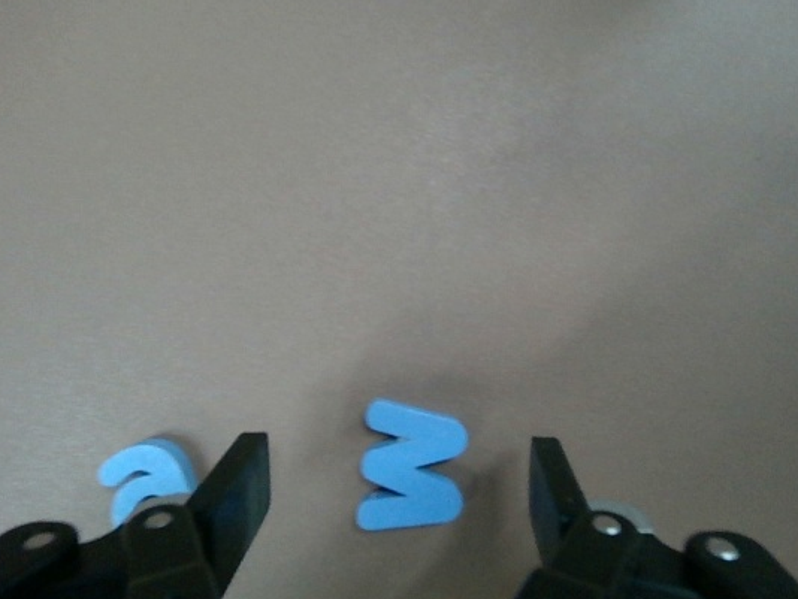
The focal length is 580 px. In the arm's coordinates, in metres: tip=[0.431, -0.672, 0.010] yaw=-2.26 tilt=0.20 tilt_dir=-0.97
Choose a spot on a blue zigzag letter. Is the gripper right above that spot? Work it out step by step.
Blue zigzag letter: pixel (413, 466)
Spot straight below the gripper: (399, 465)
Gap right in the picture ≈ 0.004 m
Gap up in the picture ≈ 0.000 m
Picture right, in the arm's axes = (cos(yaw), sin(yaw)) = (cos(-2.26), sin(-2.26)) = (-0.636, -0.772)
Picture up, in the arm's axes = (-sin(yaw), cos(yaw)) = (0.772, -0.636)
Move = gap right × picture right + gap up × picture up = 0.004 × (-0.636, -0.772) + 0.000 × (0.772, -0.636) = (-0.003, -0.003) m
New position = tip + move = (0.431, -0.672) + (-0.003, -0.003) = (0.428, -0.675) m
Length of the move = √((-0.003)² + (-0.003)²) = 0.004 m
Lined up (within 0.02 m)? 0.004 < 0.02, so yes
